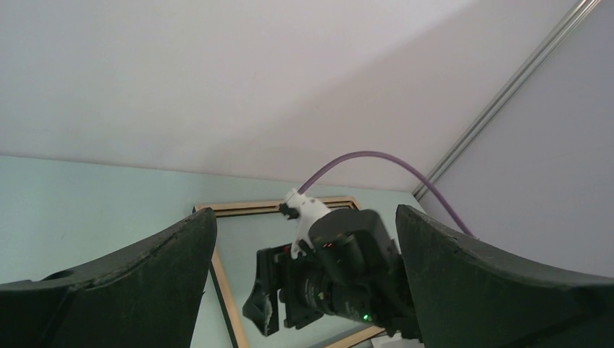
| pixel (401, 159) depth estimate | 36.4 inches |
| sensor-to-pixel (6, 213) distance | 18.3 inches |
| real distance pixel (515, 183) to pixel (528, 112) | 7.5 inches |
| lens-to-pixel (345, 91) distance | 26.8 inches |
